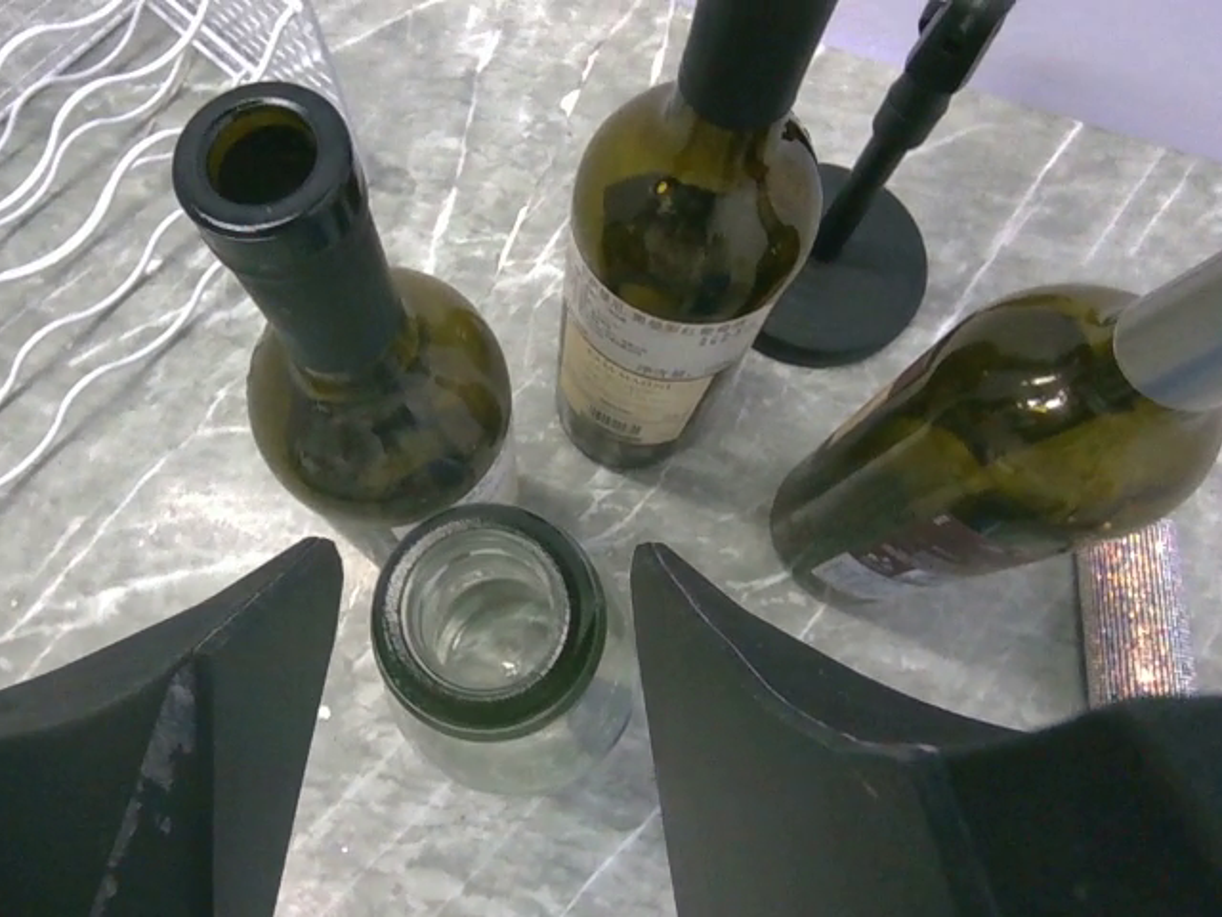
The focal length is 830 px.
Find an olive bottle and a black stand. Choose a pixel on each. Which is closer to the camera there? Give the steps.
Olive bottle: pixel (1007, 440), depth: about 22.1 cm
Black stand: pixel (842, 268), depth: about 42.7 cm
Comparison: 22.1 < 42.7
Closer: olive bottle
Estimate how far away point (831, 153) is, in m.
0.47
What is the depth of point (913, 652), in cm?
39.0
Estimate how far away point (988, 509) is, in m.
0.24
